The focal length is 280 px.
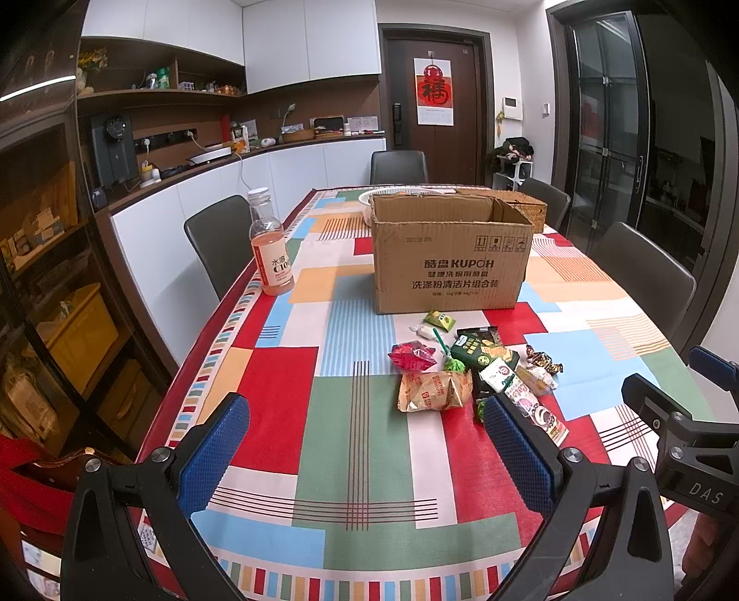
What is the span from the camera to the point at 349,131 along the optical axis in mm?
1922

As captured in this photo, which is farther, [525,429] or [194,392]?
[194,392]

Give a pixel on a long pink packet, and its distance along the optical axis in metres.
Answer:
[531, 405], 0.257 metres

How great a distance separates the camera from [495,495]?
0.670ft

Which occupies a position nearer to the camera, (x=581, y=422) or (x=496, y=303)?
(x=581, y=422)

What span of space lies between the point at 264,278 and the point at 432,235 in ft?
0.999

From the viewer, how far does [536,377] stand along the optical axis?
26.6 cm

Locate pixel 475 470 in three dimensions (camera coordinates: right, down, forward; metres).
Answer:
(0.105, 0.150, 0.230)

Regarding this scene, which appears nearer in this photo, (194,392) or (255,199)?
(194,392)

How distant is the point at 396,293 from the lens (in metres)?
0.409

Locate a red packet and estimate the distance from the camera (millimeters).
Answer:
[412,356], 315 millimeters

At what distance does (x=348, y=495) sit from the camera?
222 millimetres

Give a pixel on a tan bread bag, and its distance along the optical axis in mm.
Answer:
(432,391), 277 mm

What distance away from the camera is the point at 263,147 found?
5.920 feet

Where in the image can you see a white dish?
(366, 199)

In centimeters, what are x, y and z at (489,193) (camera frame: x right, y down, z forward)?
(36.4, -35.7, 72.8)

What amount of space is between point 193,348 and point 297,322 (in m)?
0.180

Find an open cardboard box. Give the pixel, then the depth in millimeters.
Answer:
(451, 259), 370 millimeters

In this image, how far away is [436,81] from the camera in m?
1.813

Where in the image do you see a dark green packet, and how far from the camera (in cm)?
(481, 354), 31.8 cm

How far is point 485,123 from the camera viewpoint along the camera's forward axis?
75.91 inches

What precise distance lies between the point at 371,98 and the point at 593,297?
2219mm

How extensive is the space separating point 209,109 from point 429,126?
1857mm
